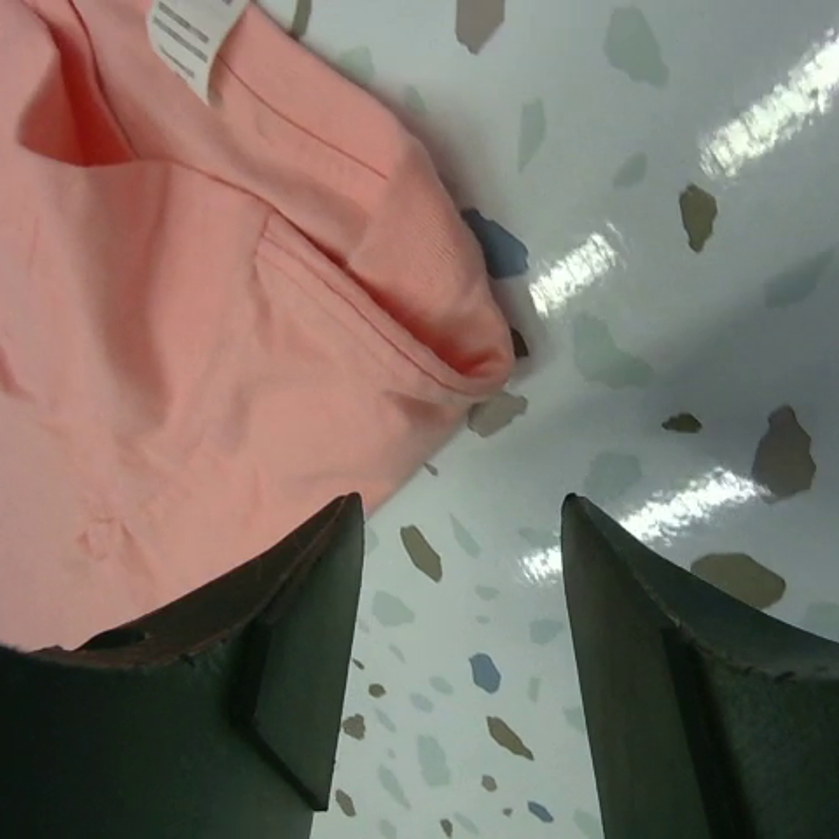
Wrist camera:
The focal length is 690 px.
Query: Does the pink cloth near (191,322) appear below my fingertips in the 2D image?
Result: No.
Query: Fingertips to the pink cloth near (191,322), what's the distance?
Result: 0.140m in a straight line.
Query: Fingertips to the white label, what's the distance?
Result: 0.158m in a straight line.
